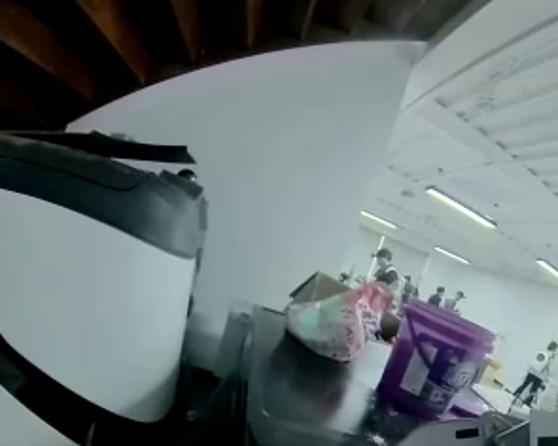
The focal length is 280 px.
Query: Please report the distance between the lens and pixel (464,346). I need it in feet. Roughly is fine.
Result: 1 foot.
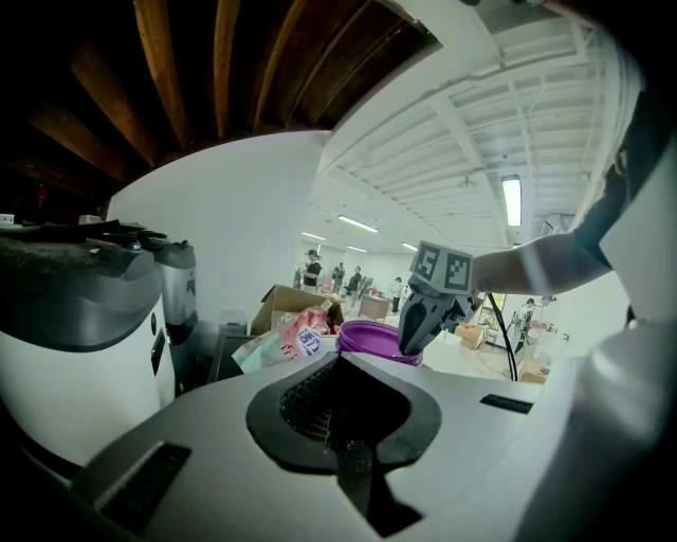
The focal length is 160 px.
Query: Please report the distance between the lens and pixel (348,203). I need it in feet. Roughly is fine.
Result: 11 feet.
